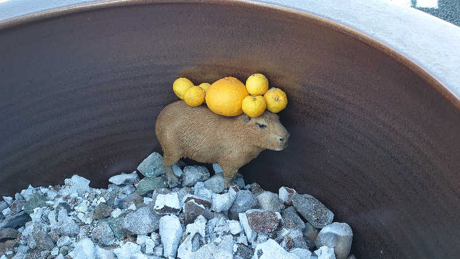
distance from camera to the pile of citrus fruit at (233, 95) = 36 in
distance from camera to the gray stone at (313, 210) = 38 in
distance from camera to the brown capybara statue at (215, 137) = 38 in
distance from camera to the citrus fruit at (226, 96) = 36 in
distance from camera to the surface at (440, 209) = 31 in
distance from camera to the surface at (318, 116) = 36 in
